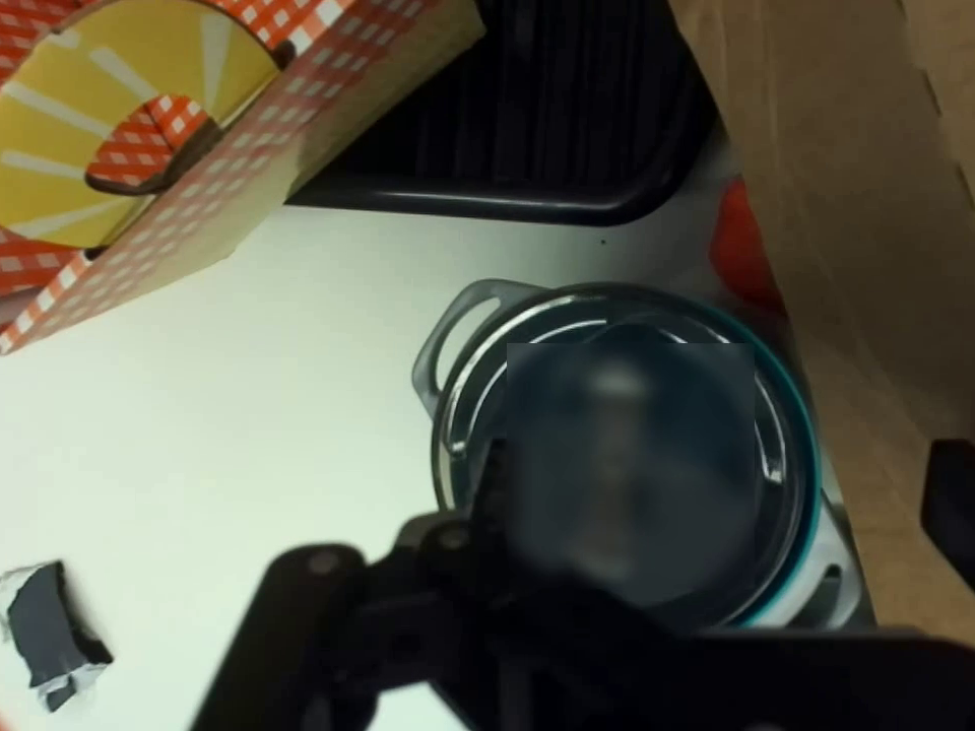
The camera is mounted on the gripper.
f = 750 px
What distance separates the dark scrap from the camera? 0.387m
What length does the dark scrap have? 0.074m
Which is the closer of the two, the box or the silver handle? the box
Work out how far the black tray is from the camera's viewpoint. 0.282m
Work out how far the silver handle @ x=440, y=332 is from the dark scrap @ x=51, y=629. 0.314m
